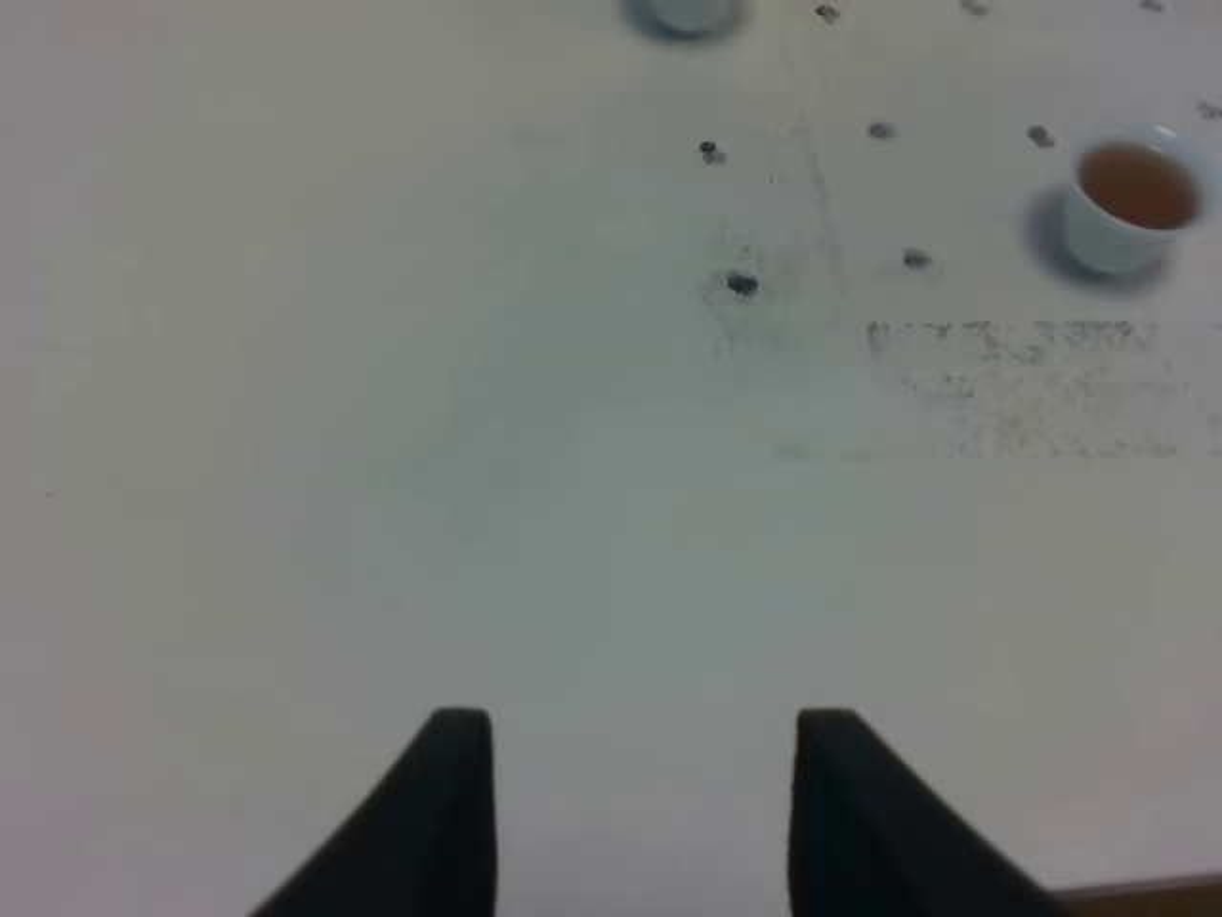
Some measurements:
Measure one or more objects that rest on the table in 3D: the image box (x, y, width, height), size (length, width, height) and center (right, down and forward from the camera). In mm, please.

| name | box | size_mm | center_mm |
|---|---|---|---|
| white cup | [1064, 126, 150, 149] | [42, 35, 22] | [169, -78, 392] |

